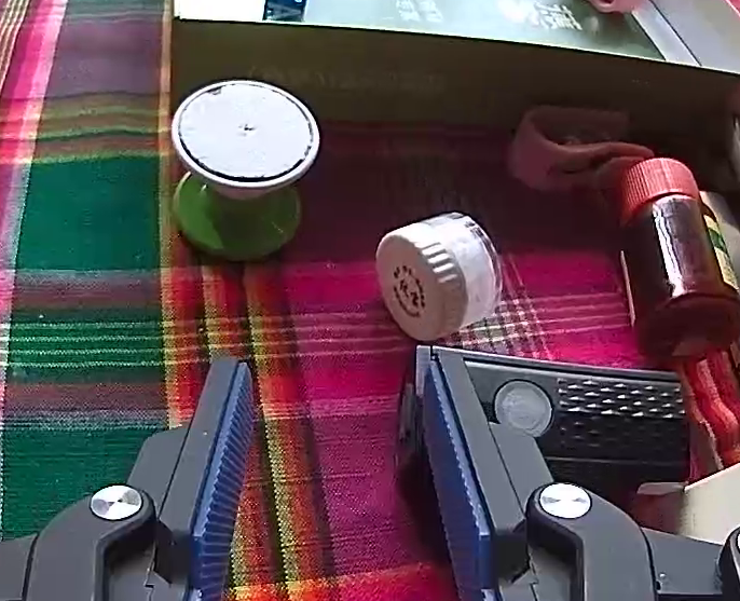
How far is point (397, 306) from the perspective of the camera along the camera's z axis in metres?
0.16

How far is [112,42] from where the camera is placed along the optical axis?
0.649 feet

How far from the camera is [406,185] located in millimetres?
192

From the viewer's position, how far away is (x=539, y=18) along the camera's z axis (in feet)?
0.85

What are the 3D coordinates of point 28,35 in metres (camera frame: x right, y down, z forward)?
(-0.116, -0.087, 0.191)

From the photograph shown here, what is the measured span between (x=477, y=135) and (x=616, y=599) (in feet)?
0.55

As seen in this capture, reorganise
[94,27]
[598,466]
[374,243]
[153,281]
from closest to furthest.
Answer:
[598,466], [153,281], [374,243], [94,27]

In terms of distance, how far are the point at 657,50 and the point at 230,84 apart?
216mm

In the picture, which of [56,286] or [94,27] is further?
[94,27]

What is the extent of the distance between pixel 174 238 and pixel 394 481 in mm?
81

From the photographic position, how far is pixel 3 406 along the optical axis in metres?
0.13

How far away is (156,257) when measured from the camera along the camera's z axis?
0.16 metres

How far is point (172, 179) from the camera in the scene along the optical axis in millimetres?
173

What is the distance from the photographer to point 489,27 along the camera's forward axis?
0.25 meters

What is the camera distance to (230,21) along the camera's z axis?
0.16 meters

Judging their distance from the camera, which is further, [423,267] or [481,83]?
[481,83]

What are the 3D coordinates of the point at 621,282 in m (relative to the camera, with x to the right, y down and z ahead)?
(0.076, -0.004, 0.191)

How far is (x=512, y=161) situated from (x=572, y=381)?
88 millimetres

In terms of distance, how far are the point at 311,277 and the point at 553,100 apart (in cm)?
10.3

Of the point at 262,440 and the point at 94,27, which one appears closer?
the point at 262,440

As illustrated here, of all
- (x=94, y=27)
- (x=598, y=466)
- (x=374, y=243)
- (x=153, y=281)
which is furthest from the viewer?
(x=94, y=27)

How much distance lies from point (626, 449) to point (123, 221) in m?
0.13

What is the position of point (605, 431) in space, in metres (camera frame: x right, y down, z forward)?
(0.051, 0.029, 0.136)
